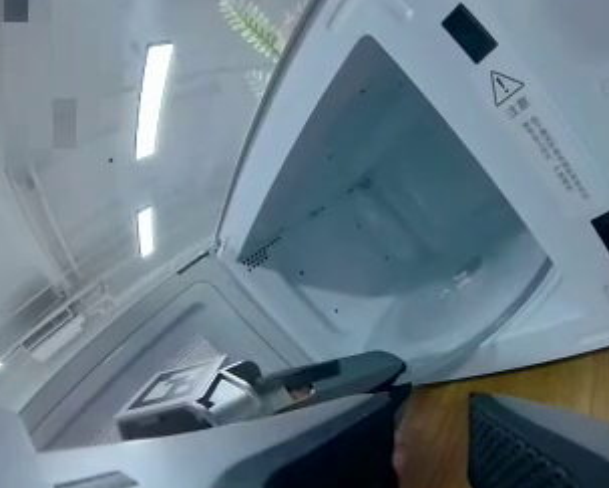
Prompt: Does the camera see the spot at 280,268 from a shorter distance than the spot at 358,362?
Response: no

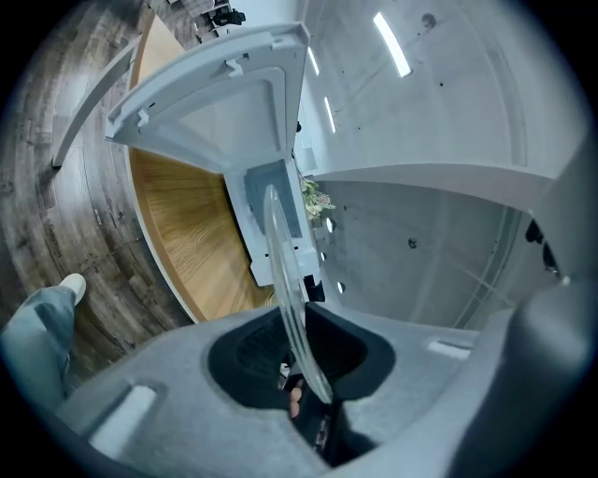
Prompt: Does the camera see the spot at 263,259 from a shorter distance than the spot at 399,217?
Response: yes

